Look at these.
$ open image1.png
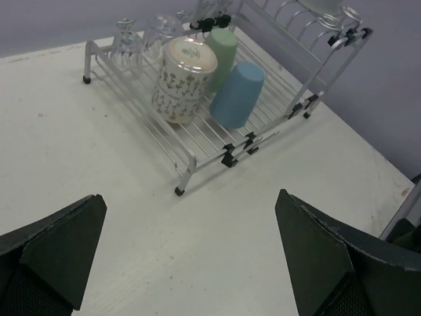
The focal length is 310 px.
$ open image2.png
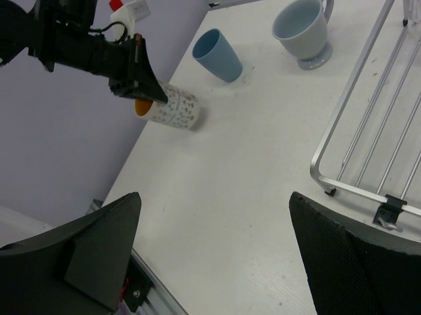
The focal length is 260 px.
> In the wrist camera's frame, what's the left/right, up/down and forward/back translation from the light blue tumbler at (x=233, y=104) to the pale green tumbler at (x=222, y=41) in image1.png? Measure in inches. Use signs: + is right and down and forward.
-0.7, -4.5, 0.2
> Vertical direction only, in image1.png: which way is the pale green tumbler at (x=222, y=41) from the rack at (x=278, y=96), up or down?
up
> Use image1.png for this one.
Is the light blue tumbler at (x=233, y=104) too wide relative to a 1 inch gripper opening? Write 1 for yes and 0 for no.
1
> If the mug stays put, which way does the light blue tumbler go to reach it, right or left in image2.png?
right
